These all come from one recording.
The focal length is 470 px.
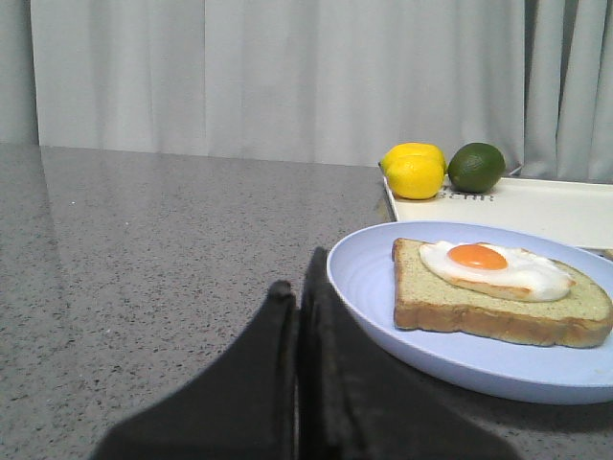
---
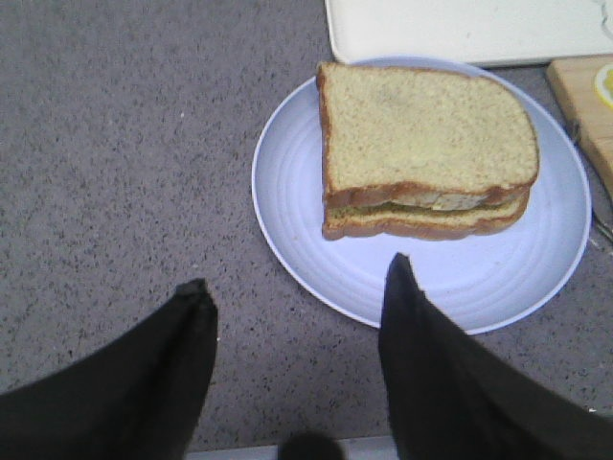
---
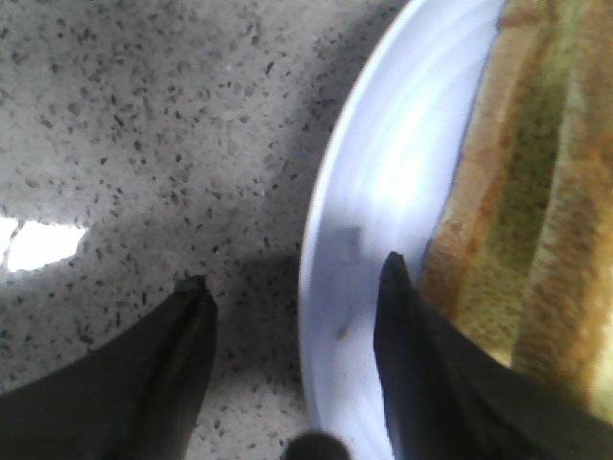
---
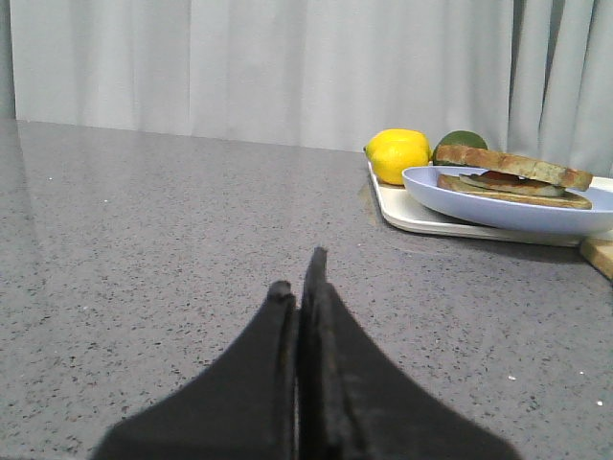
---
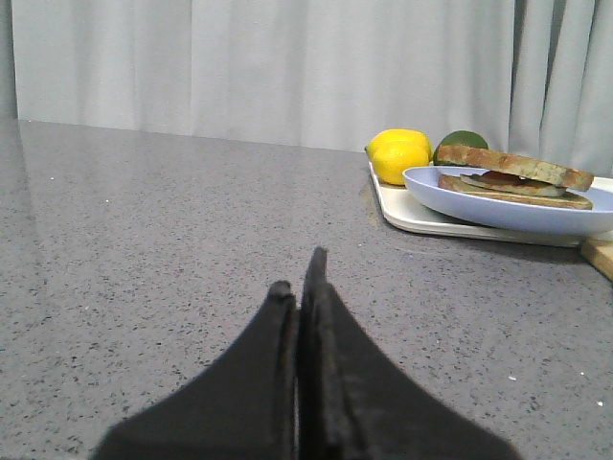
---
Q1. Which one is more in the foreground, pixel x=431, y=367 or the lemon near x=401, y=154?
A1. Pixel x=431, y=367.

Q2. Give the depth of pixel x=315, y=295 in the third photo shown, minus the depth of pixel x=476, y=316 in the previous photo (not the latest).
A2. -201 mm.

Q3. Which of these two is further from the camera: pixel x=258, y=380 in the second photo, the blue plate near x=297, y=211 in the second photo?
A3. The blue plate near x=297, y=211 in the second photo.

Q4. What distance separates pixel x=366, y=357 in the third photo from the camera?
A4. 142 mm.

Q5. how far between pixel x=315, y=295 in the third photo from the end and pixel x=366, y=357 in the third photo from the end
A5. 37 mm.

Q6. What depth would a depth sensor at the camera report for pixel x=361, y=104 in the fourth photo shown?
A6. 764 mm.

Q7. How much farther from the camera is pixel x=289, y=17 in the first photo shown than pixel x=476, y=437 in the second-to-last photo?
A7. 659 mm.

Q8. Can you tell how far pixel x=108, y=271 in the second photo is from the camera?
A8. 323 mm.

